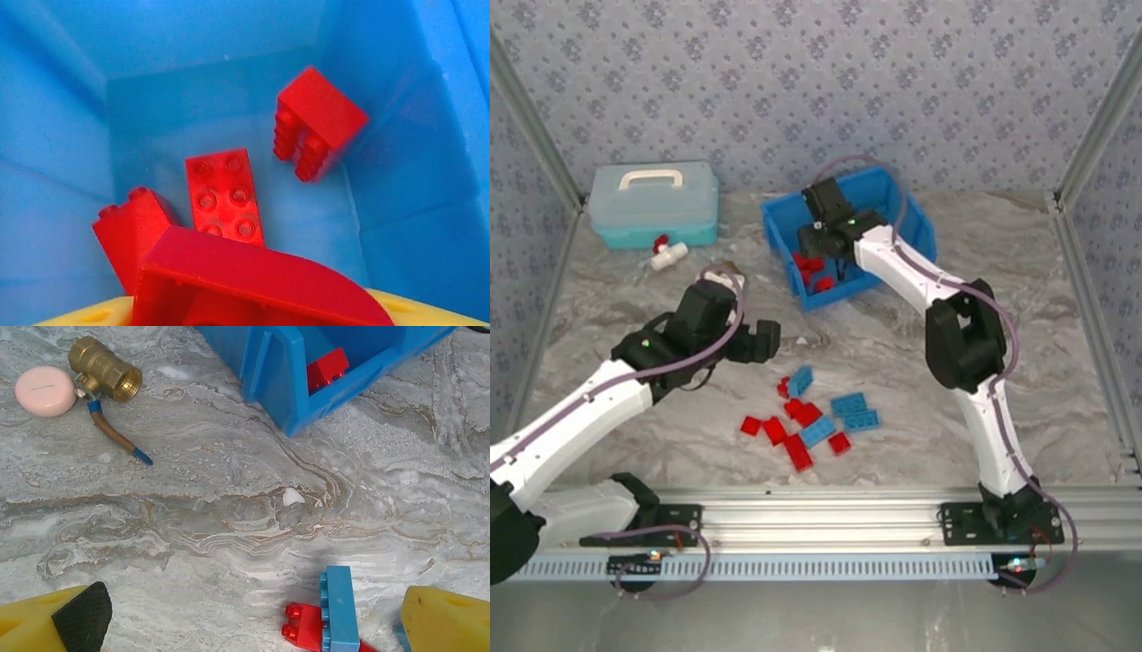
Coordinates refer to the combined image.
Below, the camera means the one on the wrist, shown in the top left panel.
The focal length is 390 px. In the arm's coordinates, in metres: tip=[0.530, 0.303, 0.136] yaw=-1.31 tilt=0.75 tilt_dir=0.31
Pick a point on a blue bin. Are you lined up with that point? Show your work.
Blue bin: at (13, 175)
Going straight down, the gripper lands at: (245, 311)
Offset right in the picture ≈ -0.077 m
Offset up in the picture ≈ 0.042 m
Picture right, in the arm's axes = (cos(yaw), sin(yaw)) = (cos(-1.31), sin(-1.31)) = (0.258, -0.966)
Picture up, in the arm's axes = (-sin(yaw), cos(yaw)) = (0.966, 0.258)
Move = offset right × picture right + offset up × picture up = -0.077 × (0.258, -0.966) + 0.042 × (0.966, 0.258) = (0.021, 0.085) m
Goal = tip + move = (0.530, 0.303) + (0.021, 0.085) = (0.551, 0.388) m
Distance to move = √(0.021² + 0.085²) = 0.088 m
Lined up (within 0.02 m)? 0.088 ≥ 0.02, so no
